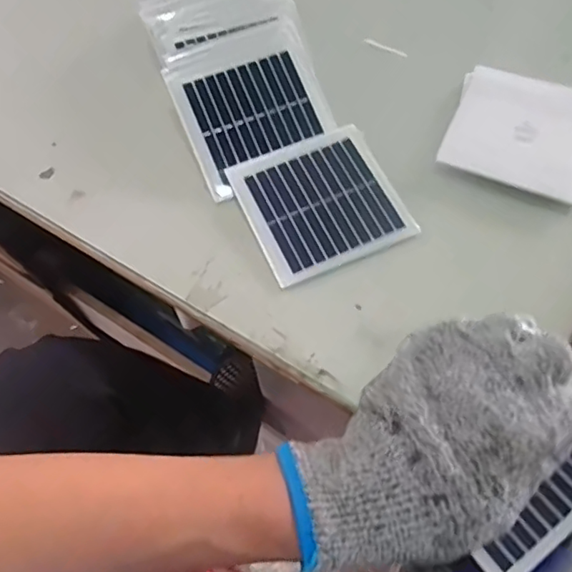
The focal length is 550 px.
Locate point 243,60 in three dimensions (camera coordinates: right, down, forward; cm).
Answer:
(-3.0, -15.9, 39.0)

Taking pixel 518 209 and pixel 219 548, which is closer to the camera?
pixel 219 548

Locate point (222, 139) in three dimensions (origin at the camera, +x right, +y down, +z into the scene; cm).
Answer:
(-4.3, -9.8, 37.2)

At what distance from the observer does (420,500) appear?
23.2 cm

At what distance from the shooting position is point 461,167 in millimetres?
361

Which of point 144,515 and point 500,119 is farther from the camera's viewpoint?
point 500,119

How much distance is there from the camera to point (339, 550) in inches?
9.11

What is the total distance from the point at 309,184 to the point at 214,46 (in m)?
0.128

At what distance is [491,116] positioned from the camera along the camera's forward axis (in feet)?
1.208

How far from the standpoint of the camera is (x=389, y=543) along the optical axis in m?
0.233

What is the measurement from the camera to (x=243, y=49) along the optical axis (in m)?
0.393

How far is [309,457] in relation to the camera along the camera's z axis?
0.252 metres

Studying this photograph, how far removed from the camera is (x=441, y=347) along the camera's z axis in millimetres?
263

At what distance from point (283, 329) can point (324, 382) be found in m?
0.040

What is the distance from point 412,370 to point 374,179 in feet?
0.499

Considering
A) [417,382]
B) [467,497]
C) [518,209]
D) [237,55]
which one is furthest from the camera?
[237,55]

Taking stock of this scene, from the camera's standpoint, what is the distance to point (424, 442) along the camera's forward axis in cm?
23.2

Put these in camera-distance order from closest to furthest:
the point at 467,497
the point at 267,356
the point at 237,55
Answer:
the point at 467,497, the point at 267,356, the point at 237,55

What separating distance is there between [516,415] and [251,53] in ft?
0.968

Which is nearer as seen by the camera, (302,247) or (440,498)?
(440,498)

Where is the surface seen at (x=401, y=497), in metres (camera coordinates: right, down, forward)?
(0.049, 0.090, 0.234)

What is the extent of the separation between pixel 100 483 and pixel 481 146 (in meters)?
0.299

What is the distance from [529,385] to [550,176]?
17.2 cm
